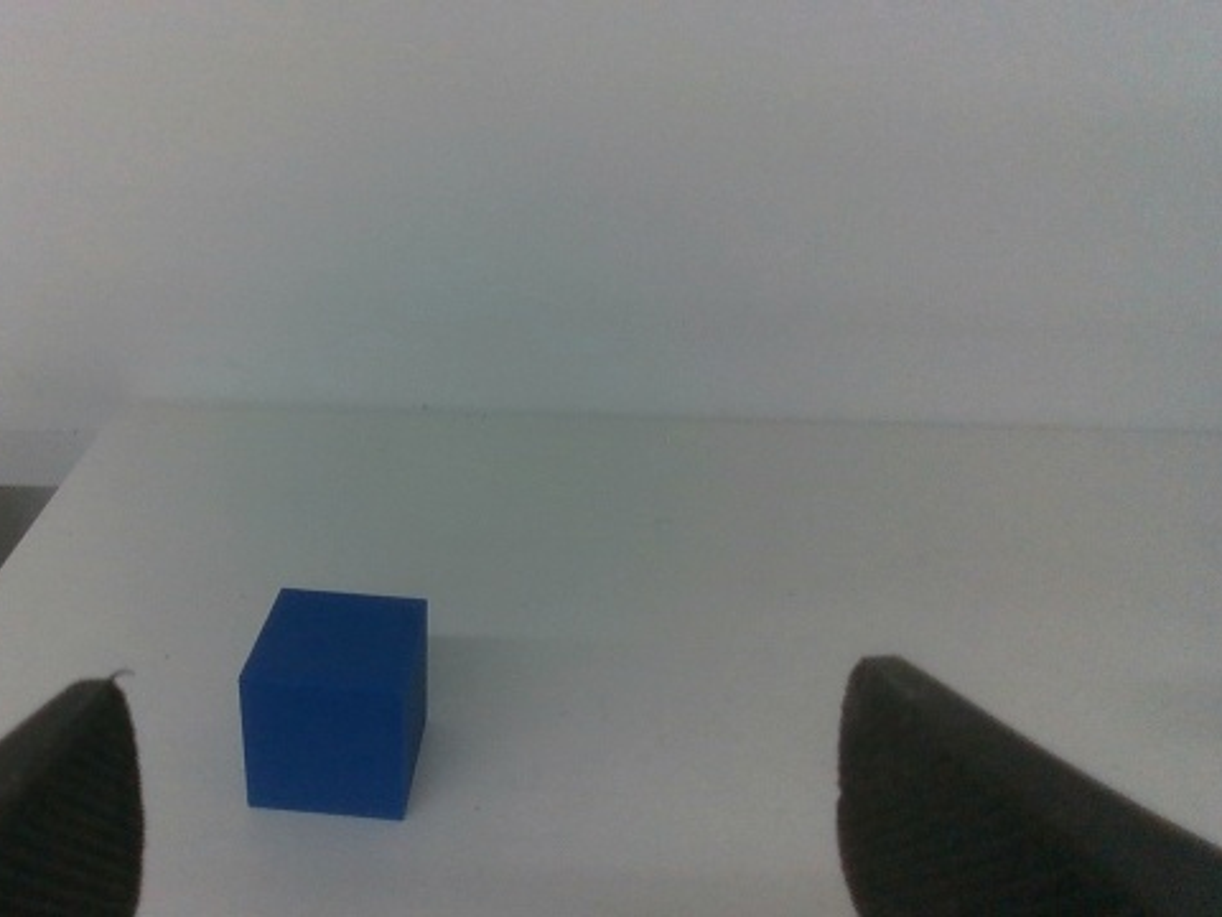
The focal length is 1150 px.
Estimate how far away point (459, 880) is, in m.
0.344
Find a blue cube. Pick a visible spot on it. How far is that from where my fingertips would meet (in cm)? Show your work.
Where the fingertips would meet: pixel (499, 741), depth ≈ 11.9 cm
Blue cube: pixel (334, 701), depth ≈ 34.2 cm
Ahead = object depth − fingertip depth = 34.2 − 11.9 = 22.3 cm
Right of the fingertips ≈ -4.2 cm
Down from the fingertips ≈ 4.2 cm
Distance = √(ahead² + right² + down²) = √(22.3² + (-4.2)² + 4.2²) = 23.1 cm
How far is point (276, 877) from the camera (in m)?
0.345
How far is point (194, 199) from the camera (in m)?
0.601
